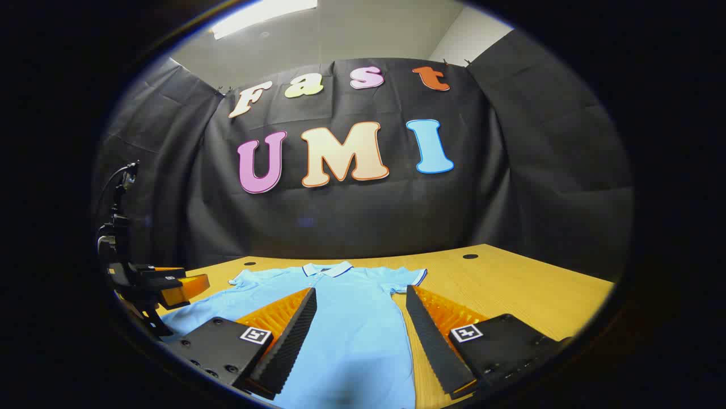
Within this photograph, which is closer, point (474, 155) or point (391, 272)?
point (391, 272)

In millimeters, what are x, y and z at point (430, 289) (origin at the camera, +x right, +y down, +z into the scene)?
(157, 211, 364)

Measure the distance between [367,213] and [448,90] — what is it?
2.855ft

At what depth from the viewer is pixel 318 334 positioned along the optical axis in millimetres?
225

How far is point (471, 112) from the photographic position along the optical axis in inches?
26.61

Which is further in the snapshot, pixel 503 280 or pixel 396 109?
pixel 396 109

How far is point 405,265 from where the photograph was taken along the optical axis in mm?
554

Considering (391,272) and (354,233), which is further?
(354,233)

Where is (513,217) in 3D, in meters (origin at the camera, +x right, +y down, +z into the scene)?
(0.722, 0.046, 0.653)

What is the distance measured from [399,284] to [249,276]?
439 millimetres

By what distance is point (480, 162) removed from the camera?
2.207 ft

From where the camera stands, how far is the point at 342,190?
716mm

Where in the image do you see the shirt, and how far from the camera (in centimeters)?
(351, 324), 25.8 centimeters

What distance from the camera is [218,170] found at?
0.719 metres

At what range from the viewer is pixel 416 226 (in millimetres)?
697

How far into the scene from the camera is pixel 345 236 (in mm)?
718

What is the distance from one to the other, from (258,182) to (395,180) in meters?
0.598

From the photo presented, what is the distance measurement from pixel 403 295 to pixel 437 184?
1.684 feet
